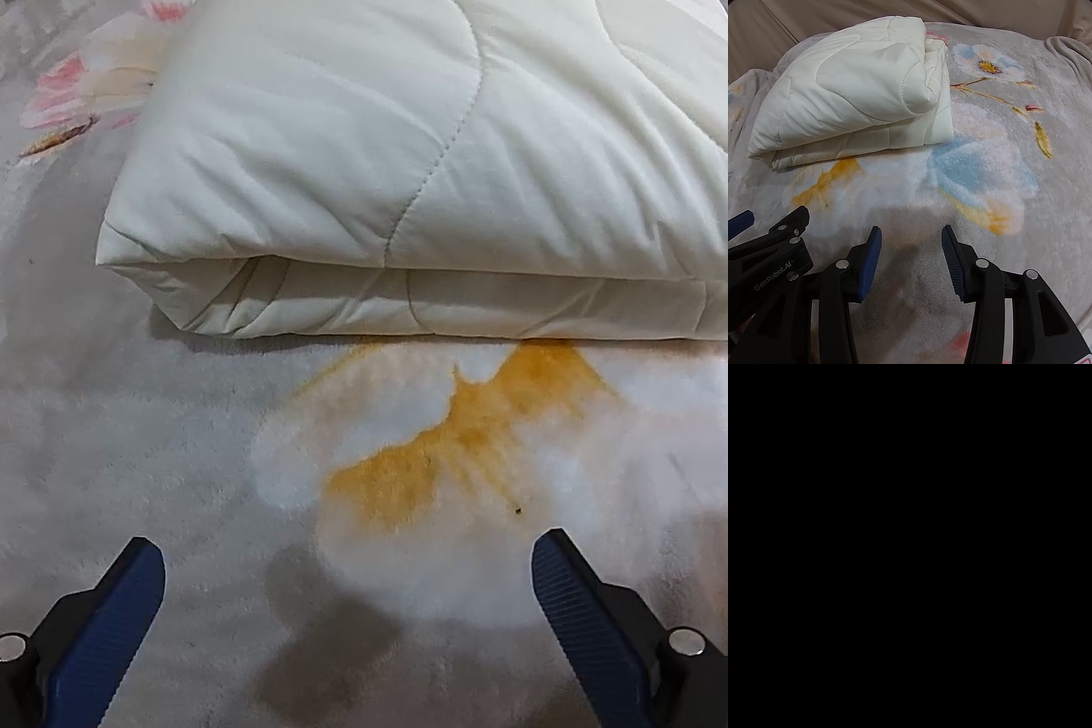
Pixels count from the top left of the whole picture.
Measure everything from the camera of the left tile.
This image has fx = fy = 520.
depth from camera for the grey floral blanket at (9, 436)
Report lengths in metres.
It's 0.159 metres away.

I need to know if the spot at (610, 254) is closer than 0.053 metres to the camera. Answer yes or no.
No

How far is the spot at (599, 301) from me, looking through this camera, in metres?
0.161 metres or so.

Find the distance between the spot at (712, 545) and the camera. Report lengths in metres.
It's 0.139 metres away.

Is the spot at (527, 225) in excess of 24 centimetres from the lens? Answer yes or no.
No

